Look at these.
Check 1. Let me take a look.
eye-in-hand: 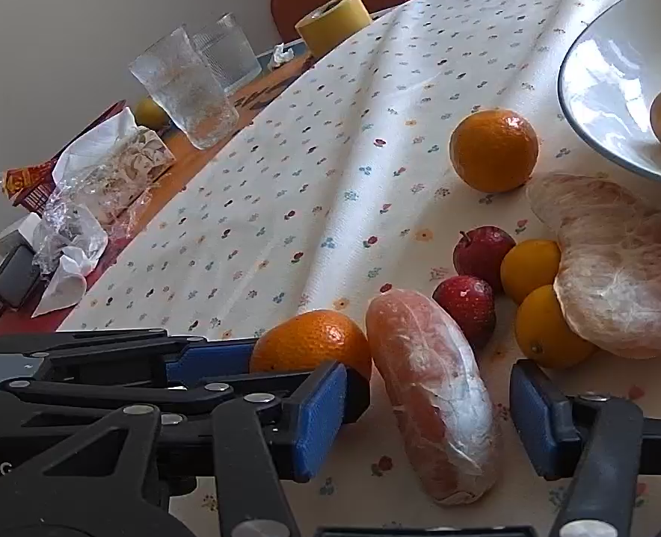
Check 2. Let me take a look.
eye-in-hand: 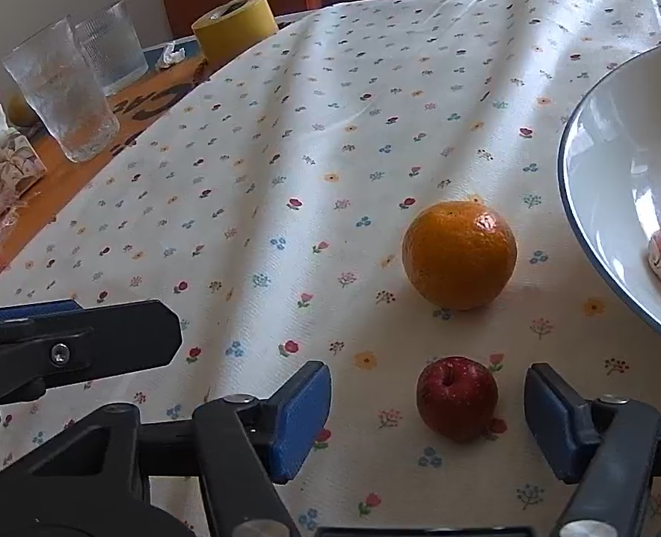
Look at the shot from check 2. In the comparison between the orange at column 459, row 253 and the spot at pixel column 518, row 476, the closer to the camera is the spot at pixel column 518, row 476.
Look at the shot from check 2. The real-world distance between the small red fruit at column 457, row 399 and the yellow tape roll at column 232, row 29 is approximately 44.2 cm.
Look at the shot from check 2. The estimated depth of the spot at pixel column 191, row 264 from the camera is 27.4 cm.
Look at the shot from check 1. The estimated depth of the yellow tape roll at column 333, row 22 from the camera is 55.7 cm.
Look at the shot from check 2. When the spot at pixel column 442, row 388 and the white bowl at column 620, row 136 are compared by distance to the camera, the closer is the spot at pixel column 442, row 388.
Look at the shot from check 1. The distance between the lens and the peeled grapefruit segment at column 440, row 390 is 14.1 cm.
